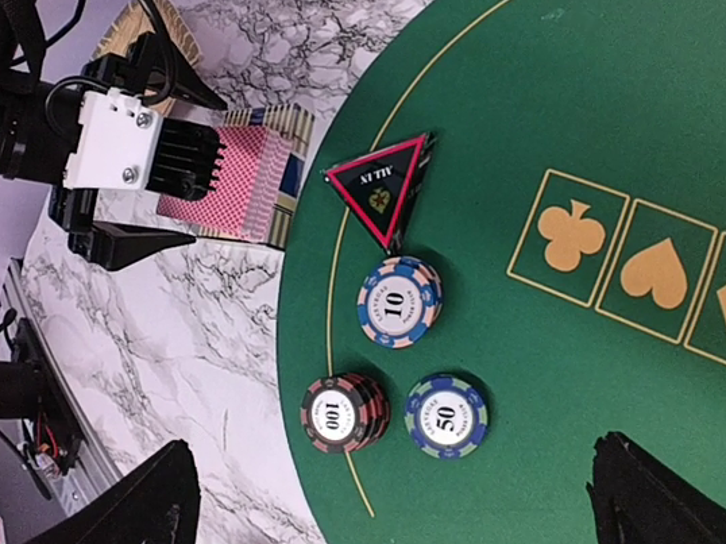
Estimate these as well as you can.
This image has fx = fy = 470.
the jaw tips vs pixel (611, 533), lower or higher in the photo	higher
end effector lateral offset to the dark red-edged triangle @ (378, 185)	0.008 metres to the left
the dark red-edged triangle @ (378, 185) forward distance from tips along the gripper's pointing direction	0.170 metres
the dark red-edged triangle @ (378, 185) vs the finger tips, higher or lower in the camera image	higher
